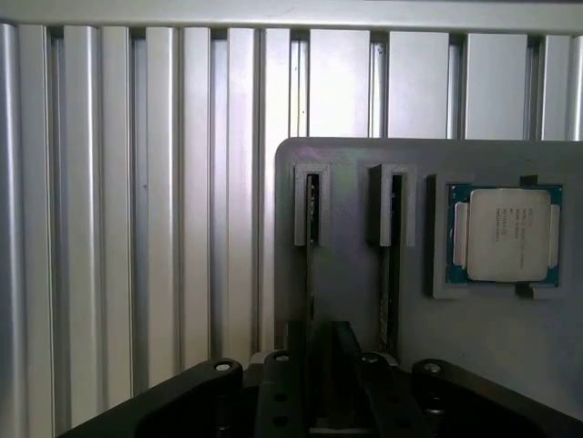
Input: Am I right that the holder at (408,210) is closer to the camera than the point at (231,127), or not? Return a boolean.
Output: true
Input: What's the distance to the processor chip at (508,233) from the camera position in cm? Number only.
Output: 16.2
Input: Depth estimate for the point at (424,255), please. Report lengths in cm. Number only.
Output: 17.4
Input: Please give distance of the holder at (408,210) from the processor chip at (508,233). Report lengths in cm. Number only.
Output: 5.1
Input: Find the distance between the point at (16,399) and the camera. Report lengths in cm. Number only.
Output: 18.4
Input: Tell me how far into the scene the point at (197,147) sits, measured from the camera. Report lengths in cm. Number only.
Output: 18.1
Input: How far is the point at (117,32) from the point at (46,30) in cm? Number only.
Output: 3.6
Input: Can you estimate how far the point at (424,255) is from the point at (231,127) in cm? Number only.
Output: 11.4
